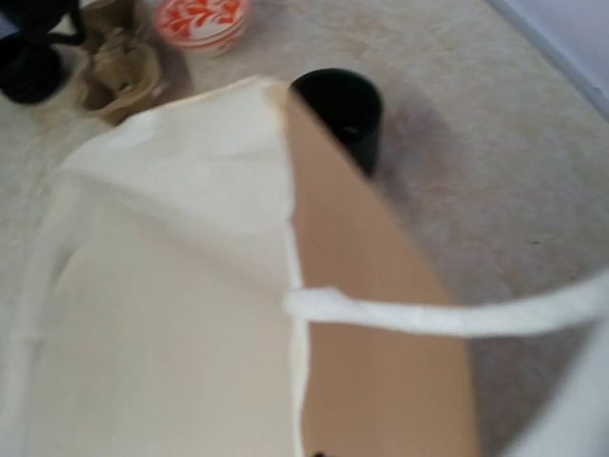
Q1. How far apart are the surface at column 221, row 32 and the surface at column 215, row 41 in real space, point to point? In centimeters, please. Digits only.
A1. 1.1

Q2. Estimate the camera's range to the surface at column 471, row 277. In centimeters, please. Digits only.
A2. 41.5

Q3. Check whether the distance from the camera to the surface at column 215, row 41 is below 65 cm.
A3. Yep.

Q4. Give the depth of the surface at column 64, row 115 relative to the camera. In centimeters, please. Digits only.
A4. 55.5

